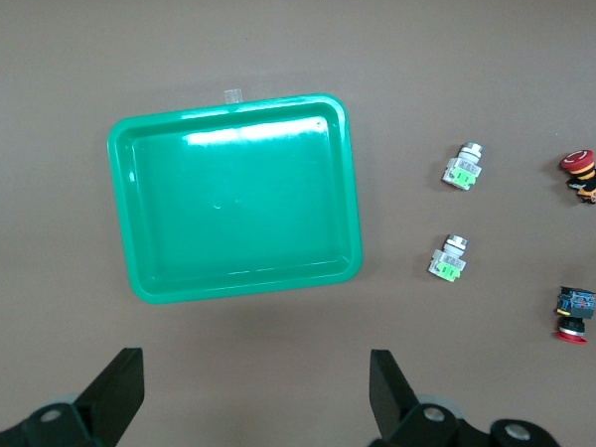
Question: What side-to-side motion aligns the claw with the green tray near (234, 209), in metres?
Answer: left 0.059m

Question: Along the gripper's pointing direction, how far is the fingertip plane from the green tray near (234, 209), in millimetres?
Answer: 402mm

